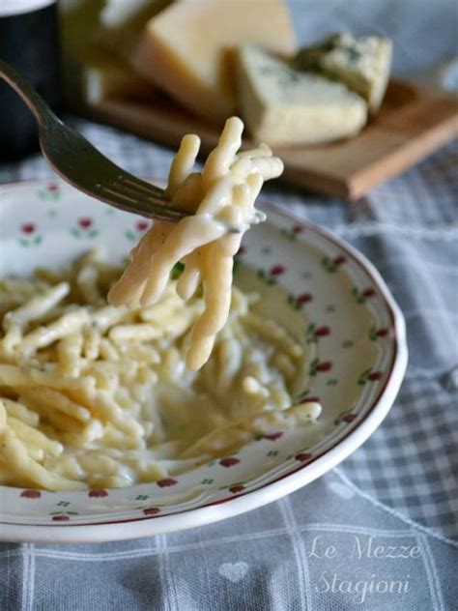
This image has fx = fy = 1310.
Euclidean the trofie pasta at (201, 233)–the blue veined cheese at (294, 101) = 31.5 cm
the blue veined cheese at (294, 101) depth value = 76.4 cm
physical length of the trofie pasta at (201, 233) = 9.2 cm
